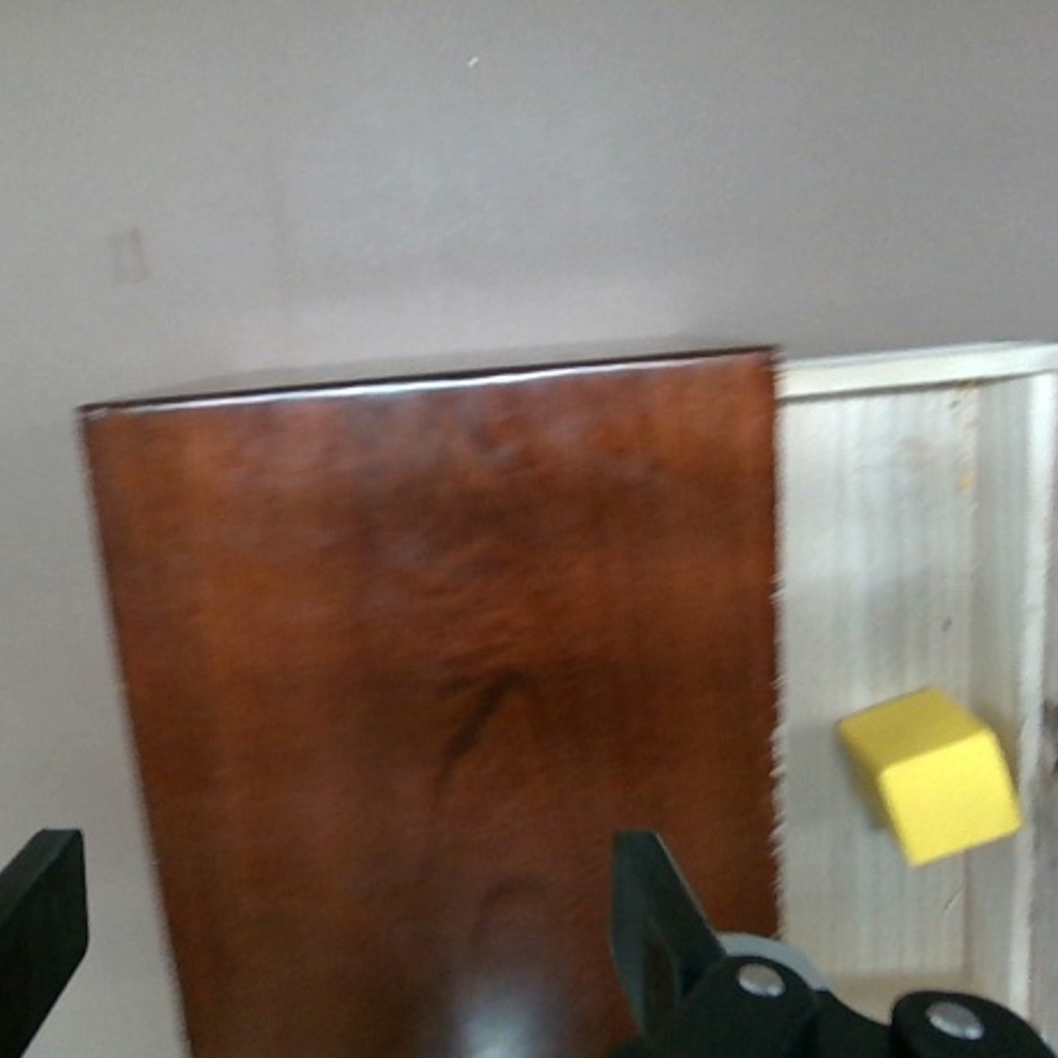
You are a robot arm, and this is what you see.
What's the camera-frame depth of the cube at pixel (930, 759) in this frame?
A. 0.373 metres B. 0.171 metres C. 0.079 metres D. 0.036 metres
A
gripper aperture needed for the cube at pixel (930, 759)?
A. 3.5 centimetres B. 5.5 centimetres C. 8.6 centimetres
B
